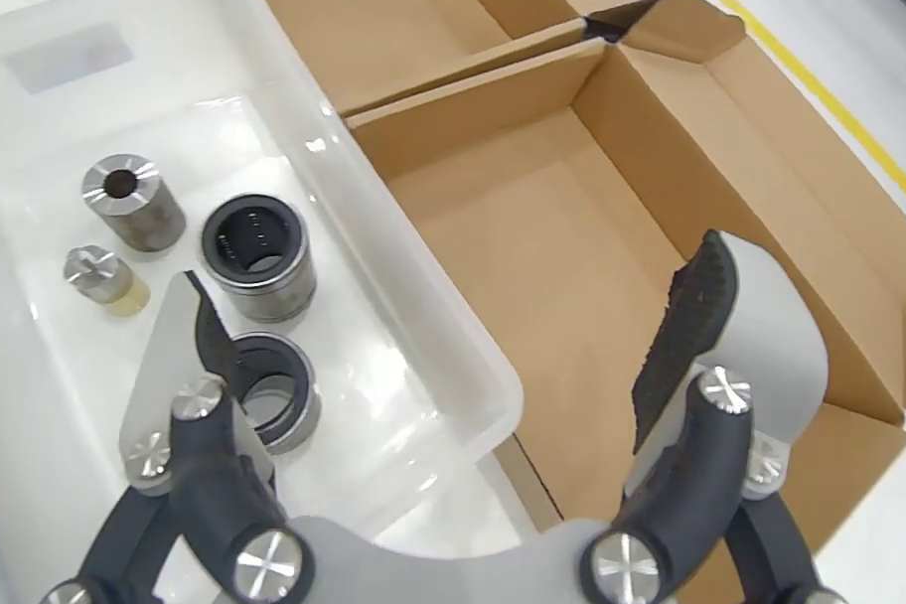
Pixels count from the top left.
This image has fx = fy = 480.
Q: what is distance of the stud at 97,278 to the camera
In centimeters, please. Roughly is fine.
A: about 24cm
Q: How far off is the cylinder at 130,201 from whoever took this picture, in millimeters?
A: about 252mm
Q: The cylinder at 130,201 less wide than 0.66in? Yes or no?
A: no
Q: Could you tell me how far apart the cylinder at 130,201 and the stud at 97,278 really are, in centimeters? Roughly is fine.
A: about 4cm
